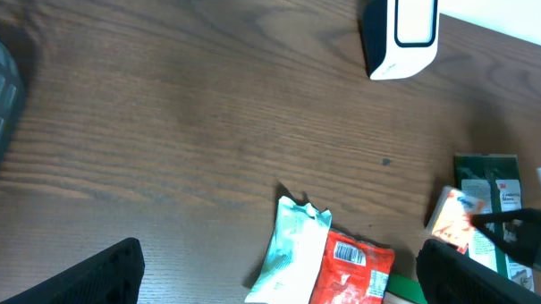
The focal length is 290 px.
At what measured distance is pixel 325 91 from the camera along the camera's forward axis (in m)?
0.41

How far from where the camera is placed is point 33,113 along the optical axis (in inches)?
12.19

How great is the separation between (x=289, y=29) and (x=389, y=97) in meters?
0.18

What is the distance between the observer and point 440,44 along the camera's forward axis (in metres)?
0.49

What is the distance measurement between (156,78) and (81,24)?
9.9cm

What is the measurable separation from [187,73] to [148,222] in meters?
0.18

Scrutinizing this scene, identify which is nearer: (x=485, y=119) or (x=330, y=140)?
(x=330, y=140)

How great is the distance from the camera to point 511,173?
1.599 feet

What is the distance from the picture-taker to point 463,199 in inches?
16.63

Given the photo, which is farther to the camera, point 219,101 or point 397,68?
point 397,68

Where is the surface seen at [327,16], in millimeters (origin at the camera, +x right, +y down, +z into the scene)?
(86, -203, 433)

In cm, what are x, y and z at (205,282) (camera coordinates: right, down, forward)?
(-7.5, 15.1, 33.5)

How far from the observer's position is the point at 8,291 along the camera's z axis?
0.28 metres

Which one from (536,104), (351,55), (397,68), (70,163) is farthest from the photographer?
(536,104)

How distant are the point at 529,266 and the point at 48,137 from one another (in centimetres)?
54.2

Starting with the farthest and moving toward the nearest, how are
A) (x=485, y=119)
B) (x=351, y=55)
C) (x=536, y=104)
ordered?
(x=536, y=104)
(x=485, y=119)
(x=351, y=55)

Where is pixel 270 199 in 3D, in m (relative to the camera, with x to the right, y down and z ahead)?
(0.000, 0.061, 0.371)

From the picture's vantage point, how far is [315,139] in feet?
1.31

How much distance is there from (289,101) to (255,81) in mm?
53

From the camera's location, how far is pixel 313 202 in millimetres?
387

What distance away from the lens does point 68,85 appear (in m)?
0.32

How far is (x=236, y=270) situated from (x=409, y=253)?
0.26 m

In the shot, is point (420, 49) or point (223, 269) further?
point (420, 49)
